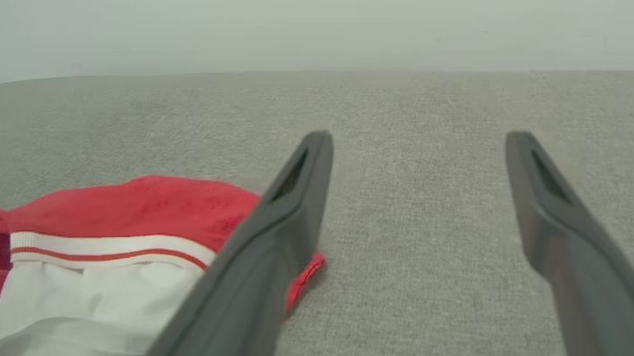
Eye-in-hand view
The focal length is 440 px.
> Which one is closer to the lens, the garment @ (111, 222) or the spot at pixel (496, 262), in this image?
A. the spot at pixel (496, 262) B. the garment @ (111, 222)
A. the spot at pixel (496, 262)
